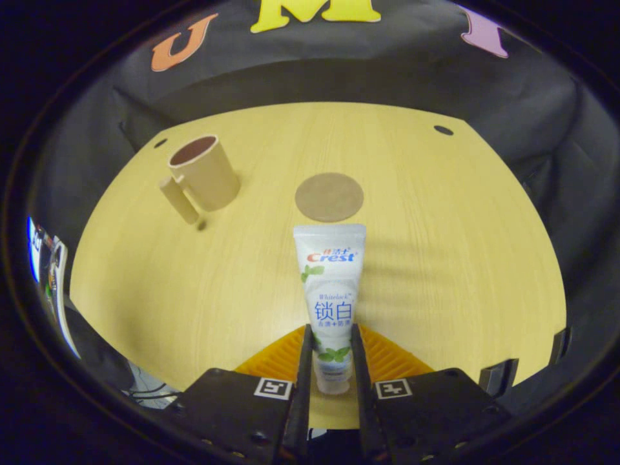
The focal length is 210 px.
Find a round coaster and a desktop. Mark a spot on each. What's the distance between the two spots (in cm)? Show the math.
Round coaster: pixel (329, 197), depth ≈ 26.7 cm
Desktop: pixel (451, 258), depth ≈ 21.9 cm
Offset in the image plane ≈ 17.0 cm
Depth offset = 26.7 - 21.9 = 4.8 cm
Total distance = √(offset in the image plane² + depth offset²) = √(17.0² + 4.8²) = 17.7 cm
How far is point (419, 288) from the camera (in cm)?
20.0
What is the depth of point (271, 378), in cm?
6.6
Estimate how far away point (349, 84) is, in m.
0.415
